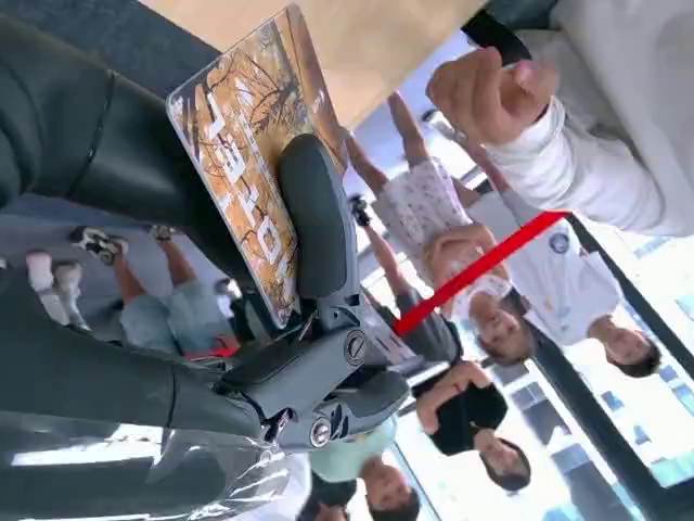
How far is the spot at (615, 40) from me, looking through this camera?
0.77 metres
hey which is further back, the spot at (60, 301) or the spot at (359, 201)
the spot at (359, 201)
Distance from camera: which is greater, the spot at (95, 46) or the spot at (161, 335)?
the spot at (161, 335)
